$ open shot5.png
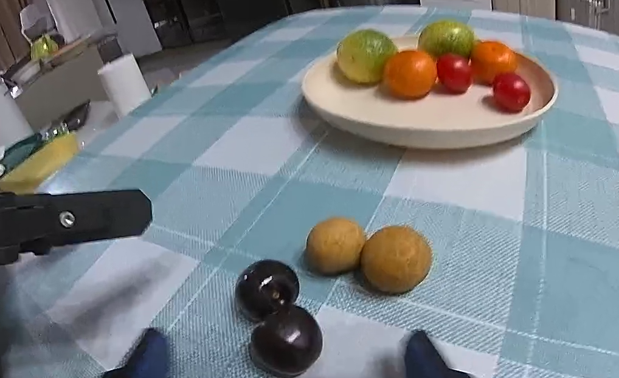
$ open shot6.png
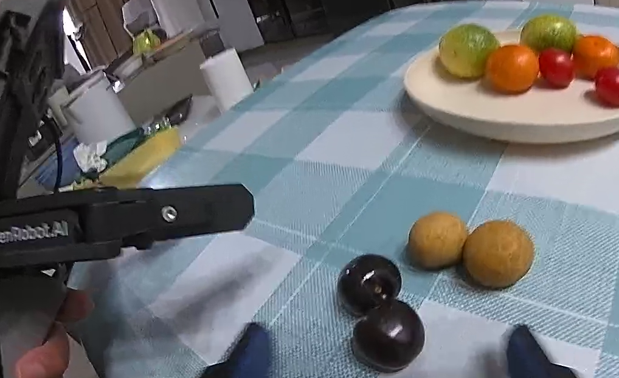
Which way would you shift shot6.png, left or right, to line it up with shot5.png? Left.
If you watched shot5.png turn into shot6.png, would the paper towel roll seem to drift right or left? Right.
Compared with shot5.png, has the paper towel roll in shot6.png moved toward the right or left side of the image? Right.
